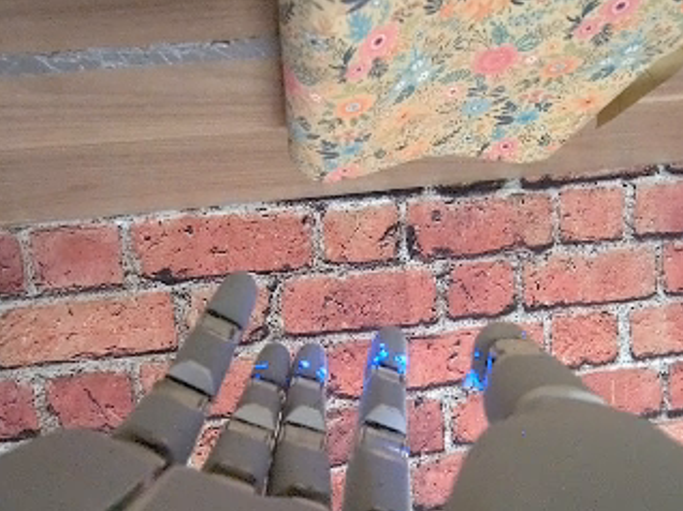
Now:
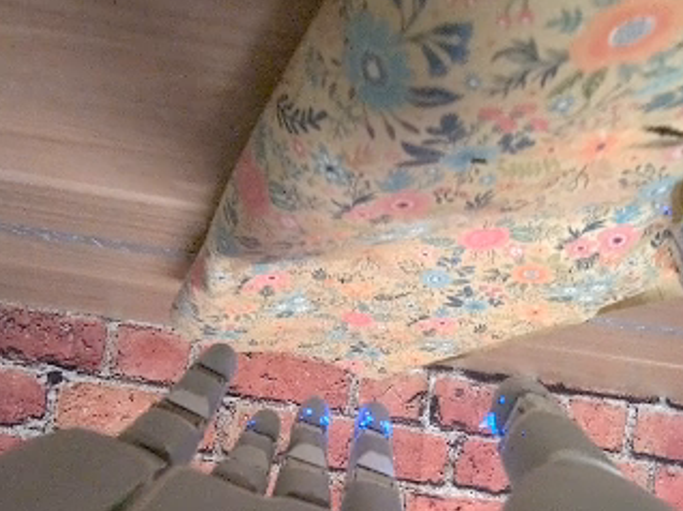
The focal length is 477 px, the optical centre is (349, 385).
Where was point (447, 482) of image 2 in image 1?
[441, 317]
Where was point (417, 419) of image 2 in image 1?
[395, 257]
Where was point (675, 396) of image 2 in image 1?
[675, 159]
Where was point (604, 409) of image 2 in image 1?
[598, 194]
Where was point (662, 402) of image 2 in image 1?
[661, 170]
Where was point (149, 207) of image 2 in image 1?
out of view
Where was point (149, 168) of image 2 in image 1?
out of view
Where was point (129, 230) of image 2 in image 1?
out of view
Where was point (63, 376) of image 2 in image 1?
out of view
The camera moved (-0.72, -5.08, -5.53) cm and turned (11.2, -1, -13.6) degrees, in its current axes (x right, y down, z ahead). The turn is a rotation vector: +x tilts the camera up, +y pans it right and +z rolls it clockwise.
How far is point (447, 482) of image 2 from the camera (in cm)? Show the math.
Match in image 1: (441, 317)
Lens distortion: small, but non-square pixels can throw off triangulation
Estimated depth ≈ 60.7 cm
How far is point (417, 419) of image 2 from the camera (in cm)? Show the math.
Match in image 1: (395, 257)
Lens distortion: small, but non-square pixels can throw off triangulation
Estimated depth ≈ 60.8 cm
